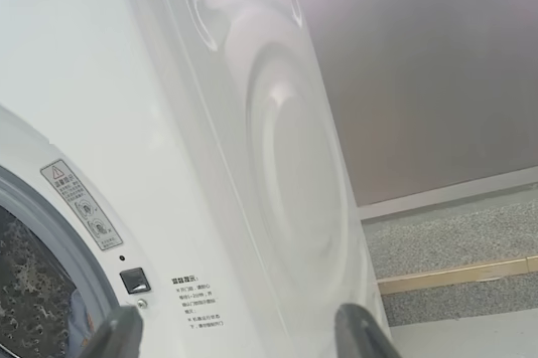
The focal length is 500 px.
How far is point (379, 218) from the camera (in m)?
1.193
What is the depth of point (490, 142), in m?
1.093
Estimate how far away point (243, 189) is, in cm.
39.2
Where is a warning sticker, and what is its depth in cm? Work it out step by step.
Pixel: (56, 171)
Opposite edges: (51, 164), (115, 246)
Size in pixels = √((115 - 51)² + (246 - 164)²) = 104 px
Real size ≈ 7.9 cm
Distance from the camera = focal length · real size / size in pixels = 500 · 7.9 / 104 = 38.0 cm
